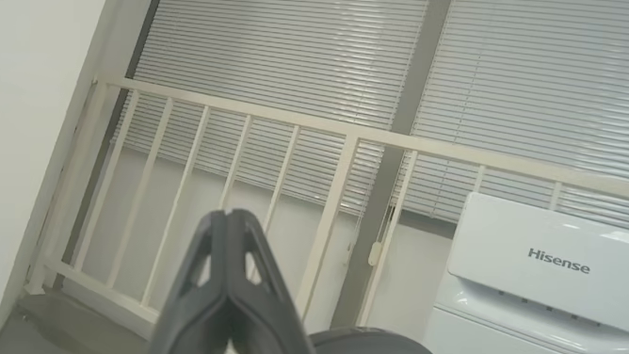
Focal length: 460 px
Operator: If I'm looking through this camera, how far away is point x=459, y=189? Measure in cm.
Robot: 123.1 centimetres
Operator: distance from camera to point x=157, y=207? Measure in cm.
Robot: 147.1 centimetres
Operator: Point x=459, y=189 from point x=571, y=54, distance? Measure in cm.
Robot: 54.3 centimetres
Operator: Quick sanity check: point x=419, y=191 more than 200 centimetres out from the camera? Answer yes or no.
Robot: no
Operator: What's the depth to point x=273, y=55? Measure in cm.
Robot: 163.8 centimetres
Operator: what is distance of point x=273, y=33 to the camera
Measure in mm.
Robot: 1657 millimetres
